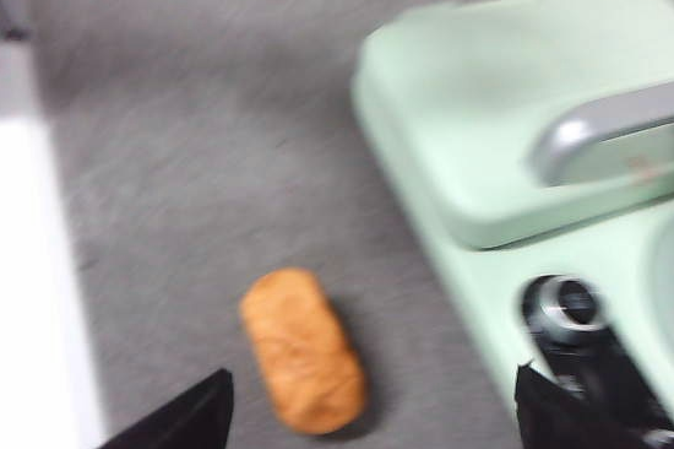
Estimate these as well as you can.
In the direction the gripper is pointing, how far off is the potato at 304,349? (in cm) The fingertips would come level with the potato at 304,349 after a forward move of 15.1 cm.
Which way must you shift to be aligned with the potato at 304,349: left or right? Relative to the gripper, the potato at 304,349 is on the left.
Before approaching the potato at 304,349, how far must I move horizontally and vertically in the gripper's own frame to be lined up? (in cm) The sideways and vertical offset from the gripper's axis to the potato at 304,349 is 3.7 cm left and 8.1 cm down.
